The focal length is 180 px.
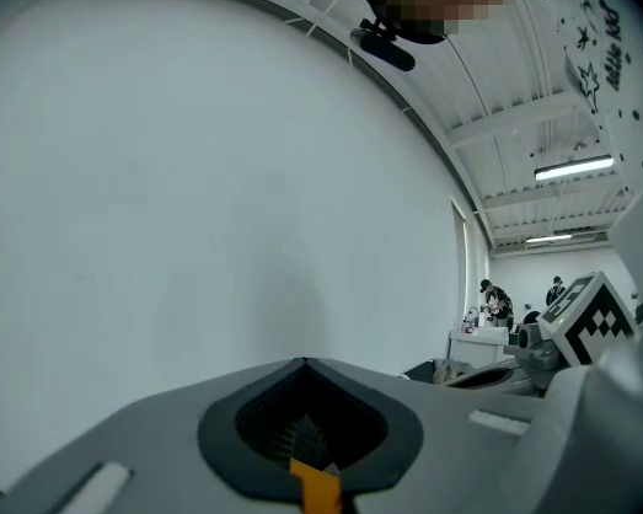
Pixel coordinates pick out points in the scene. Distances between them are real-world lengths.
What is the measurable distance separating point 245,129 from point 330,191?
0.368 metres

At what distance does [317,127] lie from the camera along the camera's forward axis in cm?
71.2

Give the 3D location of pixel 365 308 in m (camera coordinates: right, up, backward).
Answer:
(0.183, -0.207, -0.733)

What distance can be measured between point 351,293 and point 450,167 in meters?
2.562

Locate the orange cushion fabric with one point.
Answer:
(320, 506)

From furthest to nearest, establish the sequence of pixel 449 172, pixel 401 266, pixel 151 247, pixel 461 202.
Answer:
1. pixel 461 202
2. pixel 449 172
3. pixel 401 266
4. pixel 151 247

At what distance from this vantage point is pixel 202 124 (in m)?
0.423

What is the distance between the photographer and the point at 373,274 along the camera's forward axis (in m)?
0.785

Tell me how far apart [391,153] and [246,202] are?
103.1 cm

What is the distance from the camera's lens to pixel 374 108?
3.571ft

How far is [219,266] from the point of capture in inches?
16.61

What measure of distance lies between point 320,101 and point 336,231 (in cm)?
66.3

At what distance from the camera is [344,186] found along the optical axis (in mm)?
752

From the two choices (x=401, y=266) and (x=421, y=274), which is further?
(x=421, y=274)

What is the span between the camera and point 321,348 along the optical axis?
577mm

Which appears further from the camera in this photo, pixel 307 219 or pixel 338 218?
pixel 338 218

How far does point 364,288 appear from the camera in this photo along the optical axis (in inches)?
29.22

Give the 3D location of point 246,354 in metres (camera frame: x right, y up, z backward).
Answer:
(-0.196, -0.259, -0.427)
